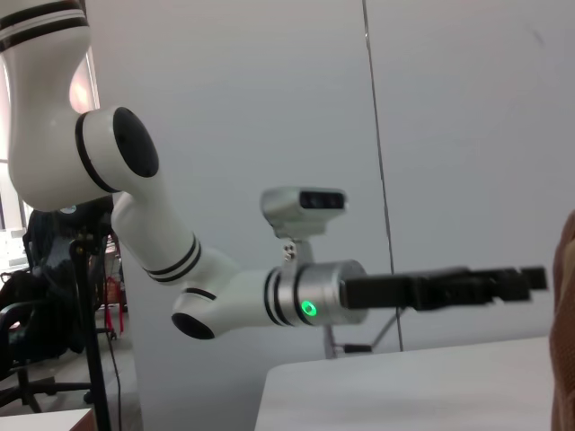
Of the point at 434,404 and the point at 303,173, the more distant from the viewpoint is the point at 303,173.
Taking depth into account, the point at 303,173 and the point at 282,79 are 0.136 metres apart.
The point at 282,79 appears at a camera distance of 0.771 metres.
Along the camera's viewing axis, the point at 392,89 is 0.769 metres out.
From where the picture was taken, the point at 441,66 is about 0.765 metres away.
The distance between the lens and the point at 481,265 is 0.784 metres.
